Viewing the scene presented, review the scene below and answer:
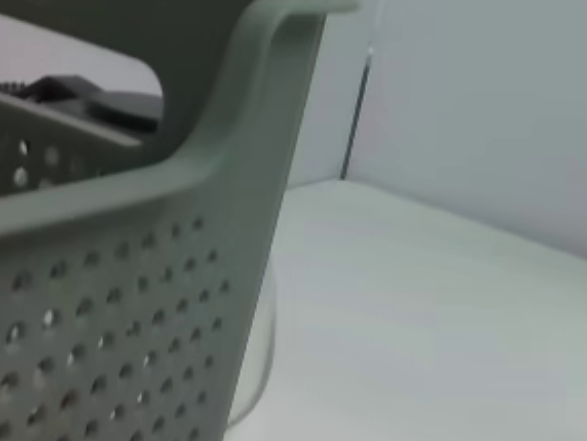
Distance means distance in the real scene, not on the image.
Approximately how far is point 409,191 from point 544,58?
14.5cm

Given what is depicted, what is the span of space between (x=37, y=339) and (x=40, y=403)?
0.01 meters

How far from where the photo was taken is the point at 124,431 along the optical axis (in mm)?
289

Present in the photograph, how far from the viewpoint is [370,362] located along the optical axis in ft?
2.00

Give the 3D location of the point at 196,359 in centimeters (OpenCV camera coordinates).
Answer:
(-2.4, 3.4, 31.2)

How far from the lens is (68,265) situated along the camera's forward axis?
24.7cm

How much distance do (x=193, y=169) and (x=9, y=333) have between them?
0.05m

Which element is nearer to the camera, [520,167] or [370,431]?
[370,431]

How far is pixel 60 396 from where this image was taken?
0.26 m

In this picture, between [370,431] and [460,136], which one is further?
[460,136]

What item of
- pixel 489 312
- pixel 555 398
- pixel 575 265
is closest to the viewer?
pixel 555 398

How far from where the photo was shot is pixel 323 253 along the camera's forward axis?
0.76 meters

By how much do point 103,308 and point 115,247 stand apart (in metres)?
0.01

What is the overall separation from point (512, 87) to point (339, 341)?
0.33m

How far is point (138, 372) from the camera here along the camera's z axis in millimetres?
286

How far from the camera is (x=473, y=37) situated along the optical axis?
0.89 meters

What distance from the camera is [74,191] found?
23.7 cm

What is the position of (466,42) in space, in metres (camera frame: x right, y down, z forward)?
(0.124, -0.129, 0.891)

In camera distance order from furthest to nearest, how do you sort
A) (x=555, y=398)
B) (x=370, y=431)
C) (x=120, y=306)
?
(x=555, y=398) > (x=370, y=431) > (x=120, y=306)

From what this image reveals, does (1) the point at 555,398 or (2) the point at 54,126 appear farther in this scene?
(1) the point at 555,398

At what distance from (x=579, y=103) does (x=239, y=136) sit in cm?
62.8

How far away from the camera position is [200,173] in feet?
0.87

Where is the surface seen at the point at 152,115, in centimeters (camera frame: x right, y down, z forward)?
(-5.0, -3.8, 45.9)
